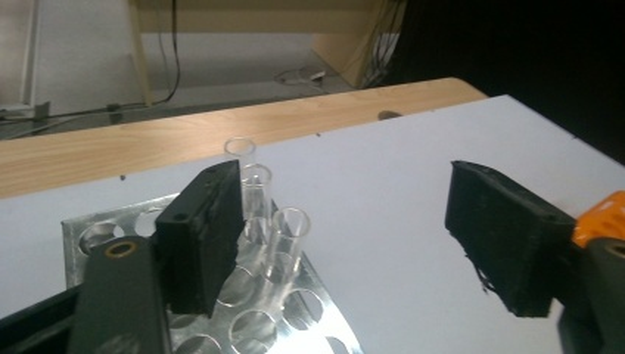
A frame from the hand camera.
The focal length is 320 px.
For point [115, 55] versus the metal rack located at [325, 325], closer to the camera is the metal rack located at [325, 325].
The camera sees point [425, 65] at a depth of 139 cm.
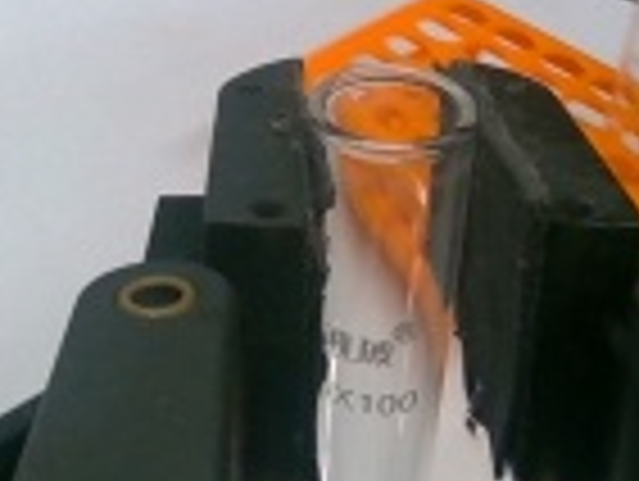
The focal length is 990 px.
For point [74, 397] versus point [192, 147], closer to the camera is point [74, 397].
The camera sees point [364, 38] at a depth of 37 cm.
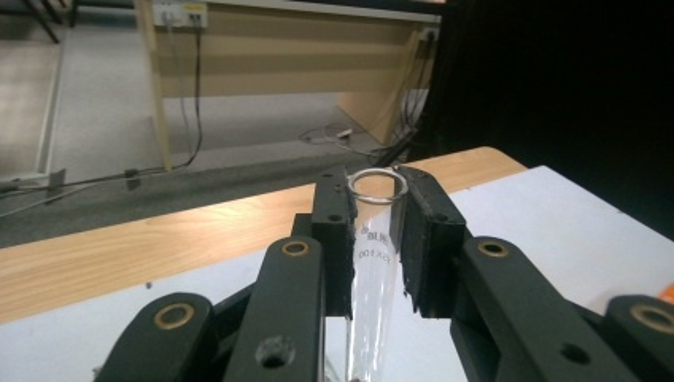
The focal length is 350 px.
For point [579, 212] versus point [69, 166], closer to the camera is point [579, 212].
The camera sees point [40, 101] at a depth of 182 cm.
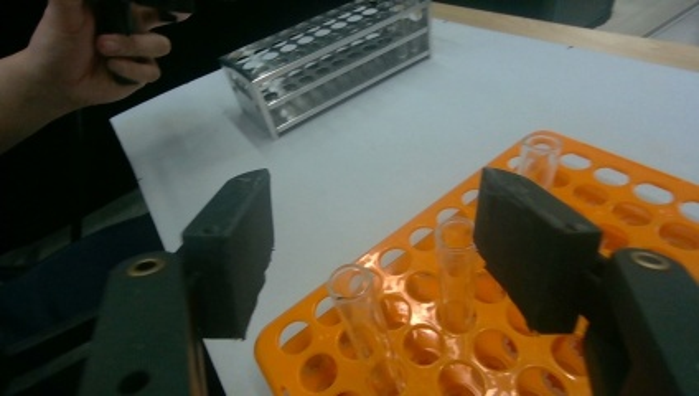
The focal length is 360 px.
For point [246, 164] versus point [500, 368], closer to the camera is point [500, 368].
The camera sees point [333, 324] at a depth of 19 cm.
